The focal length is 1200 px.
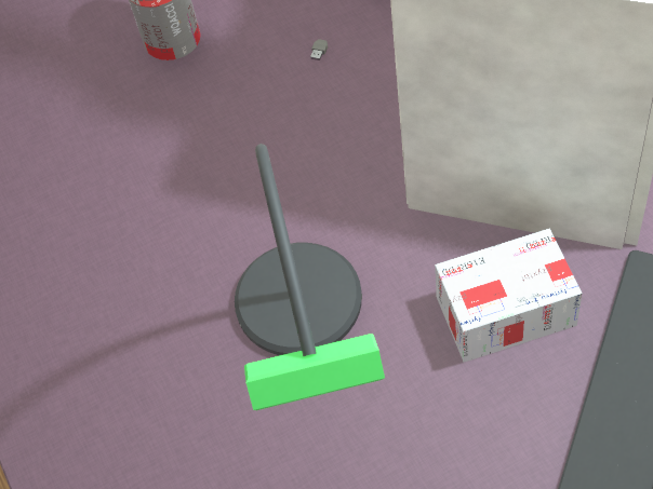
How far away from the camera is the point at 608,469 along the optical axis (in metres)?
1.14

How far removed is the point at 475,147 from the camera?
1.21 m

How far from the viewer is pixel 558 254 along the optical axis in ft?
3.97

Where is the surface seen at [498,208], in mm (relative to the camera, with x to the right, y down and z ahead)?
(186, -38, 1288)

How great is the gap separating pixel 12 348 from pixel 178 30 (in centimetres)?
43.4

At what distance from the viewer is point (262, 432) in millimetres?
1213

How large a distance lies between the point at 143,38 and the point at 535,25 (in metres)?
0.60

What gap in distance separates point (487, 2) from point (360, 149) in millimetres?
388

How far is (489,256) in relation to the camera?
1.22 meters

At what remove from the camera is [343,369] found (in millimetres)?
791

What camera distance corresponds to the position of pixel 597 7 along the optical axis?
3.261ft

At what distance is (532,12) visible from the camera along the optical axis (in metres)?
1.02

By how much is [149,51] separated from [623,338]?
0.68 meters

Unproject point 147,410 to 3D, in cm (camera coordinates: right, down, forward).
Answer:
(-18.5, 17.2, 123.9)

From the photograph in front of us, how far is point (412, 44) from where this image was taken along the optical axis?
110.4 centimetres

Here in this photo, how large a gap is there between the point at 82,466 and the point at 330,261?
33.4 cm

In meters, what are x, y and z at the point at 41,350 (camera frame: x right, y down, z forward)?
(-0.307, 0.114, 1.290)
